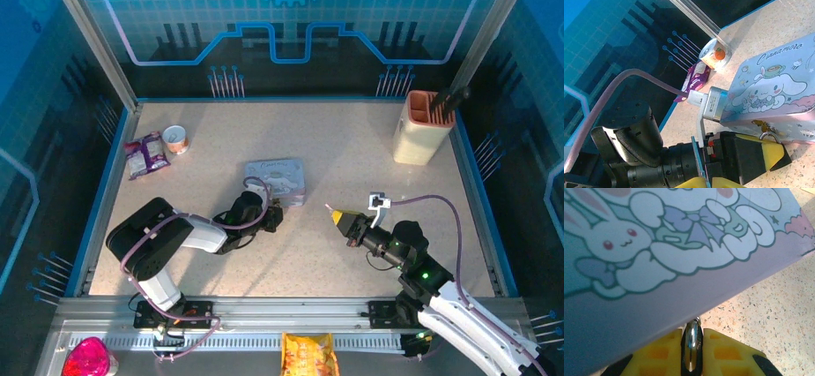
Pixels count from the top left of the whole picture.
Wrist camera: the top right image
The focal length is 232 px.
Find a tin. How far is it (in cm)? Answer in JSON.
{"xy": [795, 79], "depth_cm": 28.1}
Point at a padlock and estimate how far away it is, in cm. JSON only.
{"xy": [769, 135], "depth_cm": 30.3}
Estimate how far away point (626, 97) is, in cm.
78.9
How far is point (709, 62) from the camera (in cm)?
66.3
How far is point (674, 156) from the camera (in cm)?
27.4
